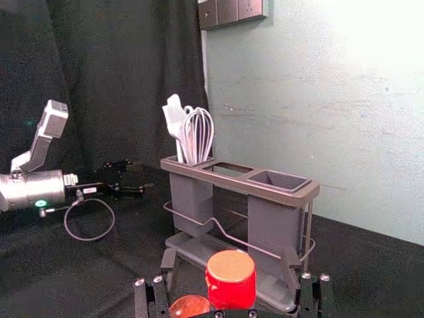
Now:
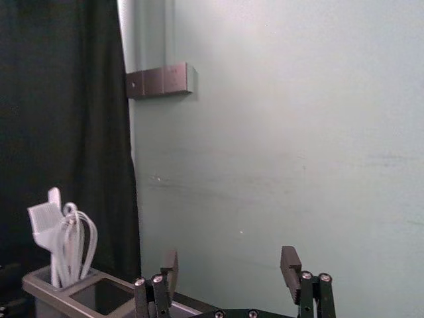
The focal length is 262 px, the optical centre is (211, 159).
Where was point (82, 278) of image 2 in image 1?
[204, 161]
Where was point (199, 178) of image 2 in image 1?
[271, 106]
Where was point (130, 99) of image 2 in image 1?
[203, 31]
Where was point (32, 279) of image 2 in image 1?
[168, 160]
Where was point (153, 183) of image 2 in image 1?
[225, 113]
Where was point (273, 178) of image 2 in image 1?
[350, 101]
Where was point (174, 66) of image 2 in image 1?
out of view
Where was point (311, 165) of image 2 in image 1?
[396, 85]
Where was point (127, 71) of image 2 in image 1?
[200, 1]
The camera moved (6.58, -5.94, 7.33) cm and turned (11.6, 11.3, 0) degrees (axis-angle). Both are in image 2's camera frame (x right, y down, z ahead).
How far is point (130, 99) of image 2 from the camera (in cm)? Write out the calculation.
Same point in image 1: (203, 31)
Lens distortion: small
Corrected for the turn = (203, 31) rotated by (-11.6, -11.3, 0) degrees = (153, 89)
Disparity in x = 153 − 130 = 23 px
Pixels from centre = 153 − 211 = -58 px
Depth = (focal length × move right − pixels from centre × move ahead) / disparity = (262 × 6.58 − (-58) × 7.33) / 23 = (1723.96 − (-425.14)) / 23 = 2149.1 / 23 = 93.4 cm
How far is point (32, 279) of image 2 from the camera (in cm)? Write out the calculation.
Same point in image 1: (168, 160)
Lens distortion: small
Corrected for the turn = (168, 160) rotated by (-11.6, -11.3, 0) degrees = (111, 216)
Disparity in x = 111 − 32 = 79 px
Pixels from centre = 111 − 211 = -100 px
Depth = (focal length × move right − pixels from centre × move ahead) / disparity = (262 × 6.58 − (-100) × 7.33) / 79 = (1723.96 − (-733)) / 79 = 2456.96 / 79 = 31.1 cm
